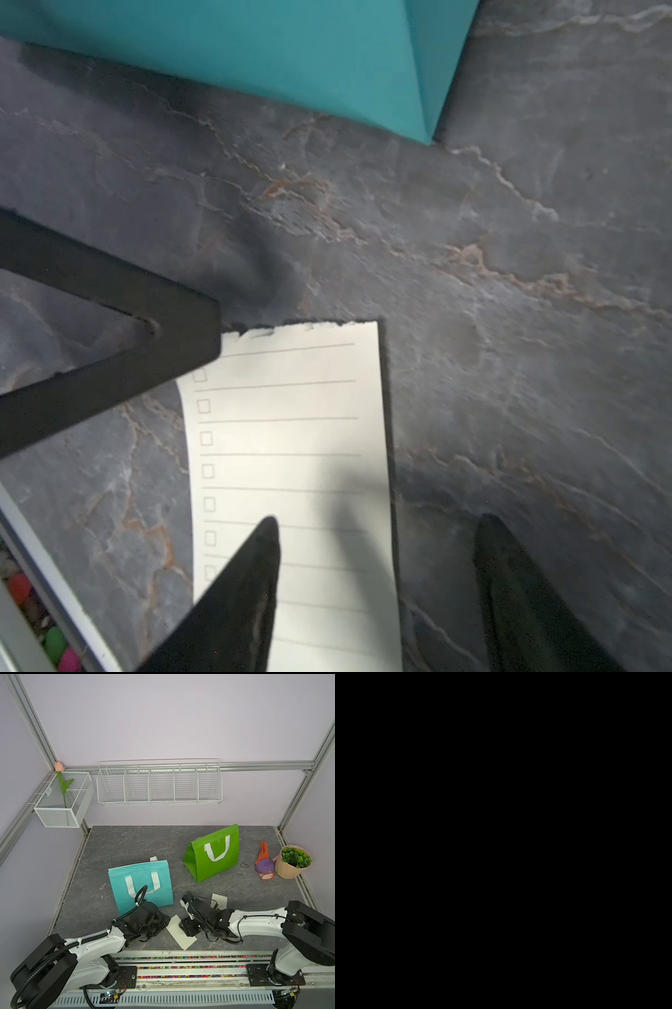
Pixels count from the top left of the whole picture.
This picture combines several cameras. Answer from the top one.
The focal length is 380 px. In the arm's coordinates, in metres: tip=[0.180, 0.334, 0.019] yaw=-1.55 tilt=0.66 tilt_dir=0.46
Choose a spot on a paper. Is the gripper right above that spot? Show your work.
Paper: pixel (291, 418)
Spot straight below the gripper: (391, 525)
Error right in the picture: about -0.033 m
Error up in the picture: about 0.027 m
Picture right, in the arm's axes = (cos(yaw), sin(yaw)) = (cos(-1.55), sin(-1.55)) = (0.021, -1.000)
Picture up, in the arm's axes = (-sin(yaw), cos(yaw)) = (1.000, 0.021)
Move = error right * picture right + error up * picture up = -0.033 * (0.021, -1.000) + 0.027 * (1.000, 0.021) = (0.026, 0.034) m
New position = tip + move = (0.180, 0.334) + (0.026, 0.034) = (0.206, 0.368) m
Distance to move = sqrt(0.026^2 + 0.034^2) = 0.043 m
Lined up (within 0.02 m)? 0.043 >= 0.02, so no
